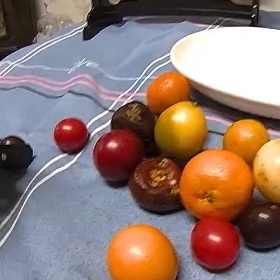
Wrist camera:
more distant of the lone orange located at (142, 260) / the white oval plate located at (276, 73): The white oval plate
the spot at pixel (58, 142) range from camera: 26 centimetres
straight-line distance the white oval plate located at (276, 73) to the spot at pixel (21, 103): 34 centimetres
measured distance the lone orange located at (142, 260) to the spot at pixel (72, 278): 6 centimetres
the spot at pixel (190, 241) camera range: 16 centimetres
